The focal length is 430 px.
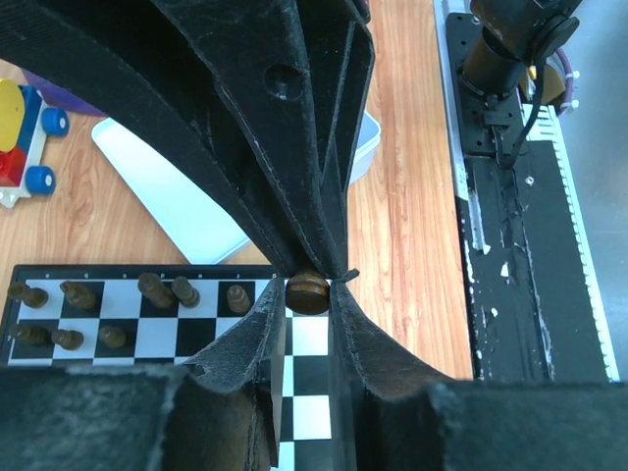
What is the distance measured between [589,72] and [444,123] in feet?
0.68

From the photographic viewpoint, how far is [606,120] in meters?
0.49

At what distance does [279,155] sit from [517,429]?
0.265 ft

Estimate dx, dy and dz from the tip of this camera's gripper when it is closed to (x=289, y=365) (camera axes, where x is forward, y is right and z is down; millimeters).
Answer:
(194, -18, 87)

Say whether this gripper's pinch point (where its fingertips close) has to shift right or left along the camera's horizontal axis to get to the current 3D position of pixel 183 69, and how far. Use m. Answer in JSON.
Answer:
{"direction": "left", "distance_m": 0.028}

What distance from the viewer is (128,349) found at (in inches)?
13.26

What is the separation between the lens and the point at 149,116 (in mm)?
94

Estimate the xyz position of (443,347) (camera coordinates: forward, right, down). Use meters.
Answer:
(0.376, 0.115, 0.100)

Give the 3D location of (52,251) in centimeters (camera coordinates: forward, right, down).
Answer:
(37.7, -23.5, 1.4)

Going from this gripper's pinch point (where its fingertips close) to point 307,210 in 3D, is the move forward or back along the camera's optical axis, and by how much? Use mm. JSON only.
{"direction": "back", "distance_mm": 33}

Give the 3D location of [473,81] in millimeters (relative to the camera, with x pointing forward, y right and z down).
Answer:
(465, 175, -168)

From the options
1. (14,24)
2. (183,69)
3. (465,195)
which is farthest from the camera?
(465,195)

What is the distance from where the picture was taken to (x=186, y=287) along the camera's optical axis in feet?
1.05

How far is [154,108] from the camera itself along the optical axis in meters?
0.09

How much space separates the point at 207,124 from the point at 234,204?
0.02 meters

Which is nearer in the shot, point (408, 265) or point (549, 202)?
point (408, 265)

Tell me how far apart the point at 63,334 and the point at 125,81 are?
29.2cm

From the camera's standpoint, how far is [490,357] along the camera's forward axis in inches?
14.82

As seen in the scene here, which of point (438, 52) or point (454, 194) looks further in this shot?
point (438, 52)

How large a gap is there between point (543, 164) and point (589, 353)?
0.20 meters

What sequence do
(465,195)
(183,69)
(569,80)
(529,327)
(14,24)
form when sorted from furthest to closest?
(569,80), (465,195), (529,327), (183,69), (14,24)

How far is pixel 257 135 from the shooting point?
3.81 inches

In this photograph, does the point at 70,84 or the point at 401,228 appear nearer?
the point at 70,84

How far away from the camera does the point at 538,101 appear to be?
1.345 feet

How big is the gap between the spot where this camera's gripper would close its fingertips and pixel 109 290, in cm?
26.6

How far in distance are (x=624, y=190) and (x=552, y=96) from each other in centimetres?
13.1

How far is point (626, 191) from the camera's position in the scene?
1.483 ft
